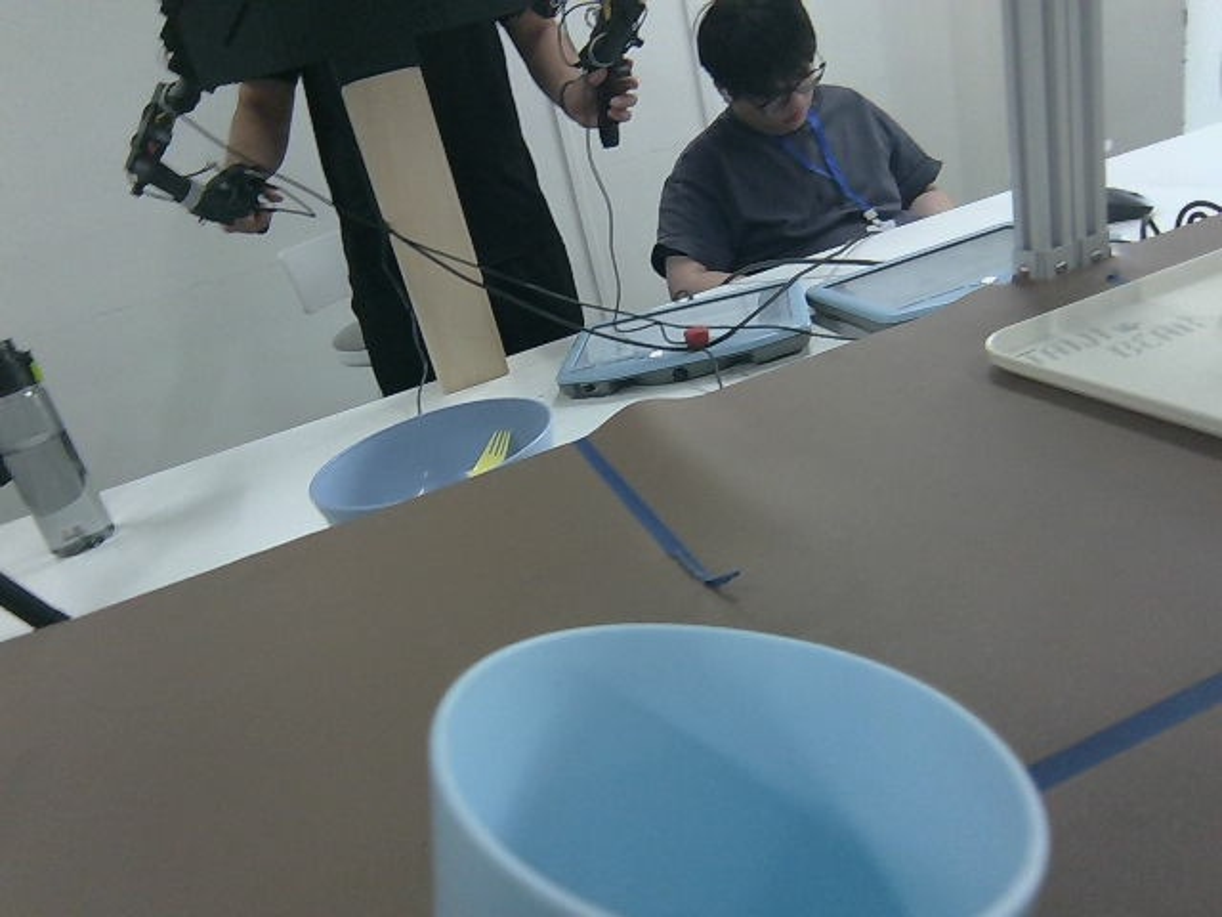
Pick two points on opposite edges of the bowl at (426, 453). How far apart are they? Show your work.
Physical size ≈ 21.5 cm
Edges: (310, 495), (548, 408)
Size in the image = sqrt((548 - 310)^2 + (495 - 408)^2) = 253 px
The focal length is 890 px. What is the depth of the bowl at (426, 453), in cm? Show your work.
Distance = focal length * physical size / size in the image = 890 * 21.5 / 253 = 75.6 cm
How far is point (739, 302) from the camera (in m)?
1.101
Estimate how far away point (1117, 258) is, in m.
0.700
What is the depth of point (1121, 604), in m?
0.348
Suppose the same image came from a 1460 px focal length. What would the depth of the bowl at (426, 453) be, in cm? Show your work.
Distance = focal length * physical size / size in the image = 1460 * 21.5 / 253 = 124.1 cm
